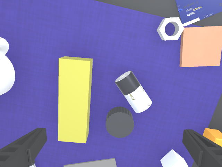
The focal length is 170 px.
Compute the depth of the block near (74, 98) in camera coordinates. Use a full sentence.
The depth of the block near (74, 98) is 215 mm.

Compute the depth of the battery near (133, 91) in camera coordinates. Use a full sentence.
The depth of the battery near (133, 91) is 212 mm.

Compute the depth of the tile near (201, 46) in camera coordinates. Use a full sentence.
The depth of the tile near (201, 46) is 215 mm.

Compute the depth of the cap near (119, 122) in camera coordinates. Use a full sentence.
The depth of the cap near (119, 122) is 229 mm.

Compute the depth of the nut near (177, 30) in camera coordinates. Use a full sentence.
The depth of the nut near (177, 30) is 209 mm.

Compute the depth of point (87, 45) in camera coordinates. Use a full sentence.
The depth of point (87, 45) is 224 mm.

